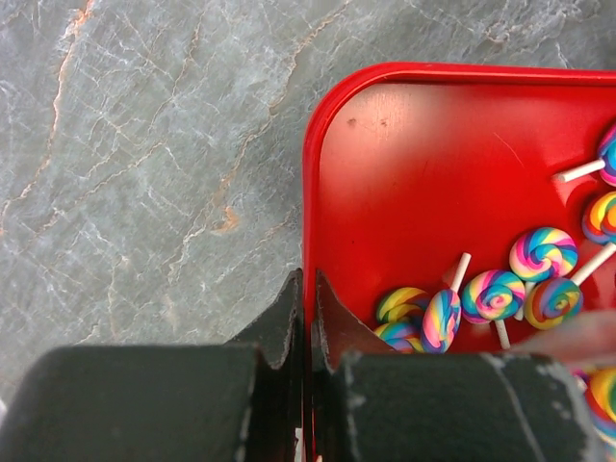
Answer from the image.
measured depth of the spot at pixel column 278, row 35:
19.9 cm.
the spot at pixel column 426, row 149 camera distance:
14.4 cm.
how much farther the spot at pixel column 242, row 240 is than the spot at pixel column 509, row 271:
7.3 cm.
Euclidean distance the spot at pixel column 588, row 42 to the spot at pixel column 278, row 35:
14.8 cm.
